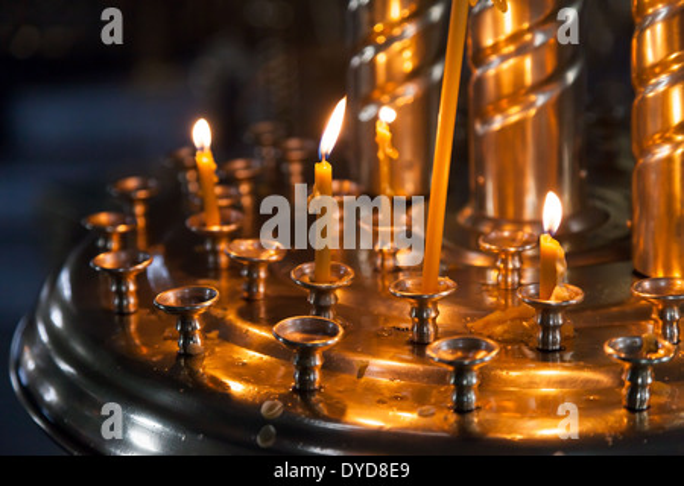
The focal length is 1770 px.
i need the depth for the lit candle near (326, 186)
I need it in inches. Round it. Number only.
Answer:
33
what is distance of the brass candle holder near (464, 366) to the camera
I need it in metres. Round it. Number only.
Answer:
0.74
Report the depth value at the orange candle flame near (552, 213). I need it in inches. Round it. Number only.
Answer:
32
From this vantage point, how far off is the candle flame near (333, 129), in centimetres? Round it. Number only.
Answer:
84
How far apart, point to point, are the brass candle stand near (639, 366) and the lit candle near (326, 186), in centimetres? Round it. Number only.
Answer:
18
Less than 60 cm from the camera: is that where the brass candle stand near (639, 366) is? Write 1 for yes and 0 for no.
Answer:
0
